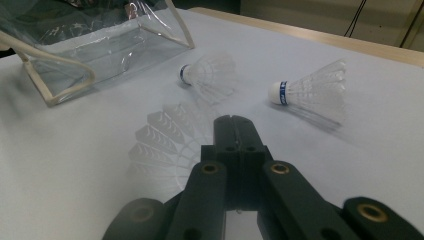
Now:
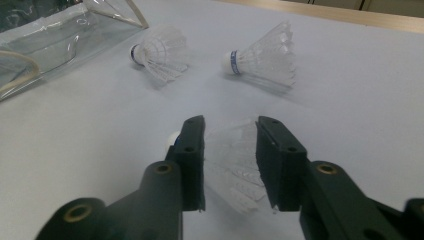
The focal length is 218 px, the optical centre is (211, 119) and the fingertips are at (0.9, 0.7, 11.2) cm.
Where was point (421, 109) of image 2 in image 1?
out of view
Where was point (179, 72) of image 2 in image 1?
[224, 95]
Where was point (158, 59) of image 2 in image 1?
[205, 80]
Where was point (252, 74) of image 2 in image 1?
[299, 106]
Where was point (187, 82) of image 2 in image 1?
[231, 106]
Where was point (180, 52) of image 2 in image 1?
[227, 76]
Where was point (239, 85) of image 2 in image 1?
[285, 116]
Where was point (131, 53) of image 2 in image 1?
[180, 72]
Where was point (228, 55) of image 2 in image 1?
[277, 85]
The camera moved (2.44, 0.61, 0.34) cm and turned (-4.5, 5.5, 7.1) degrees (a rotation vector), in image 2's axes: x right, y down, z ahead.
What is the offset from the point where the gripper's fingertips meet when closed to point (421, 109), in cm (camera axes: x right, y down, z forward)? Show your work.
Same point in image 1: out of view, so can't triangulate
Depth ≈ 18.7 cm
Right of the camera = (x − centre x) × depth ÷ focal length = (421 − 211) × 18.7 ÷ 218 = 18.0 cm
Down from the camera = (y − centre y) × depth ÷ focal length = (109 − 119) × 18.7 ÷ 218 = -0.9 cm
Offset = (right, down, depth) − fingertips = (18.0, -0.9, 18.7) − (0.9, 0.7, 11.2) = (17.1, -1.6, 7.5) cm
Is that point where the fingertips would close? no
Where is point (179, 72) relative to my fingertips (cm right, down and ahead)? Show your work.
Same point in image 1: (224, 95)
Lens distortion: small
Corrected for the turn = (224, 95) rotated by (4.5, -5.5, -7.1) degrees = (199, 77)
Shift in x = 199 − 179 = 20 px
Pixels from centre = 199 − 211 = -12 px
Depth = (focal length × move right − pixels from centre × move ahead) ÷ shift = (218 × 2.44 − (-12) × 0.34) ÷ 20 = (531.92 − (-4.08)) ÷ 20 = 536 ÷ 20 = 26.8 cm
Right of the camera = (x − centre x) × depth ÷ focal length = (179 − 211) × 26.8 ÷ 218 = -3.9 cm
Down from the camera = (y − centre y) × depth ÷ focal length = (72 − 119) × 26.8 ÷ 218 = -5.8 cm
Offset = (right, down, depth) − fingertips = (-3.9, -5.8, 26.8) − (0.9, 0.7, 11.2) = (-4.8, -6.5, 15.6) cm
Is that point where the fingertips would close? no
